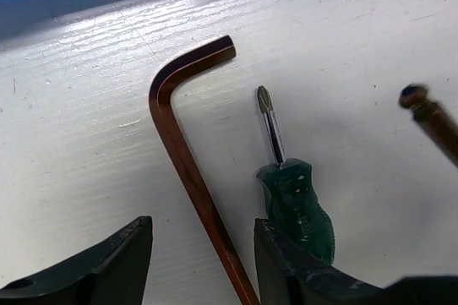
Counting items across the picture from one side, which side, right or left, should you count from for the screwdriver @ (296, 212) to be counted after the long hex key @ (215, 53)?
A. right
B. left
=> B
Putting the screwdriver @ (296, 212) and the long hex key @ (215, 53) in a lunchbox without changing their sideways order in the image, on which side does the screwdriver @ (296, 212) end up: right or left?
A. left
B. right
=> B
